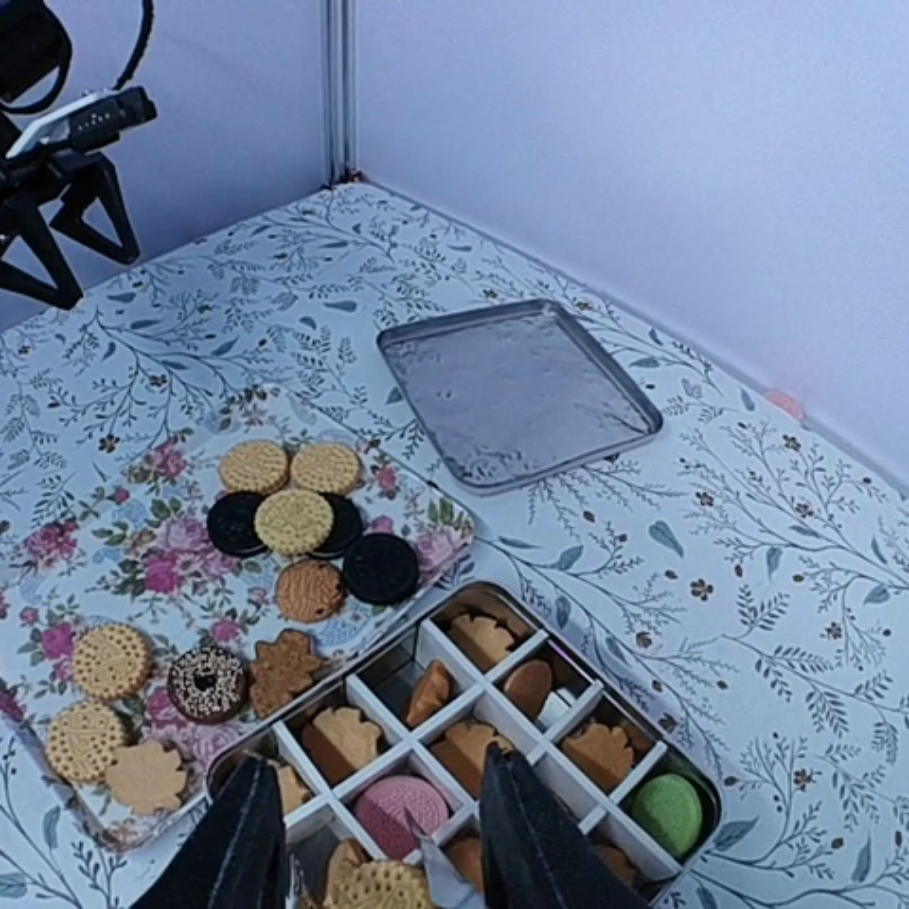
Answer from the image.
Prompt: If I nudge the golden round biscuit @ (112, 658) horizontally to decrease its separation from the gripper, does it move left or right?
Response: right

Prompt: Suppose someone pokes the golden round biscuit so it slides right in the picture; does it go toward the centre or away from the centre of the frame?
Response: toward the centre

